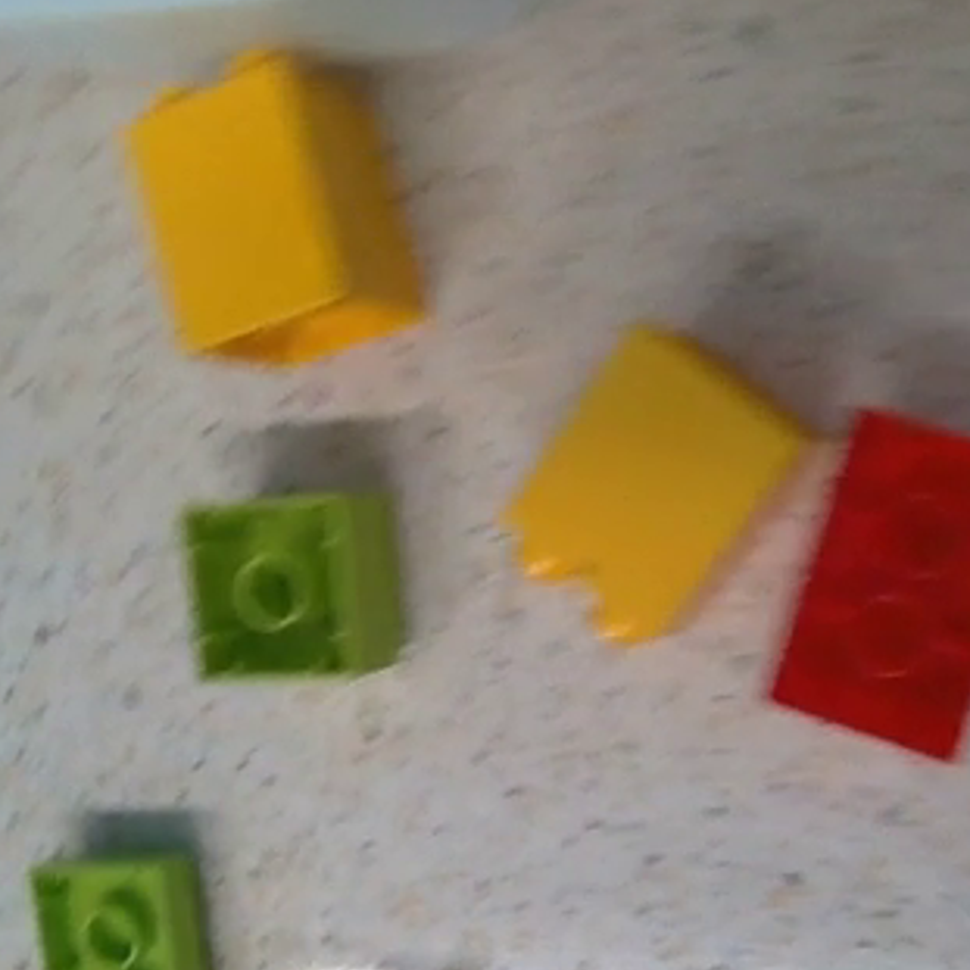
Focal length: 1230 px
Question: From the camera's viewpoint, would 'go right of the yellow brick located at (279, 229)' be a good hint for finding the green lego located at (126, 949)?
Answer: no

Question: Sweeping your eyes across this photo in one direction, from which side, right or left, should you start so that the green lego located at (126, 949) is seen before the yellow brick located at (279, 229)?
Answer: left

